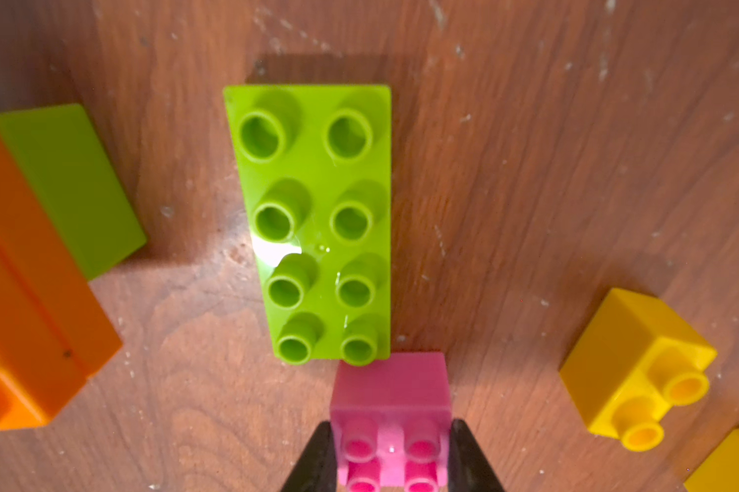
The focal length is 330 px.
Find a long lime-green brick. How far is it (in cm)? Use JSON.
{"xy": [316, 217], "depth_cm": 7.0}
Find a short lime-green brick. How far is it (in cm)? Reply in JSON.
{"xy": [69, 182], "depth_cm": 6.8}
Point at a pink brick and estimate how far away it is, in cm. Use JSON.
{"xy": [392, 398], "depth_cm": 8.6}
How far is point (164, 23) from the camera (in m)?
0.06
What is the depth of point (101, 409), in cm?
11.3
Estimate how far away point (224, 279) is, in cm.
9.0
